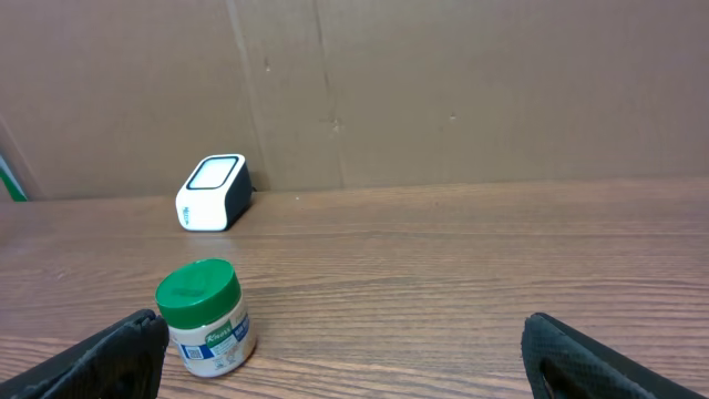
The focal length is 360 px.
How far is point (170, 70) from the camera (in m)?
0.65
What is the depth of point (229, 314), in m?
0.30
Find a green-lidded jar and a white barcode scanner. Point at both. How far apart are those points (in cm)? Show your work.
Green-lidded jar: pixel (197, 293), depth: about 29.2 cm
White barcode scanner: pixel (213, 200), depth: about 55.6 cm
Difference in the image plane: about 11.6 cm
Depth difference = 55.6 - 29.2 = 26.4 cm
Straight-line distance = sqrt(difference in the image plane^2 + depth difference^2) = sqrt(11.6^2 + 26.4^2) = 28.8 cm
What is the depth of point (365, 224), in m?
0.53
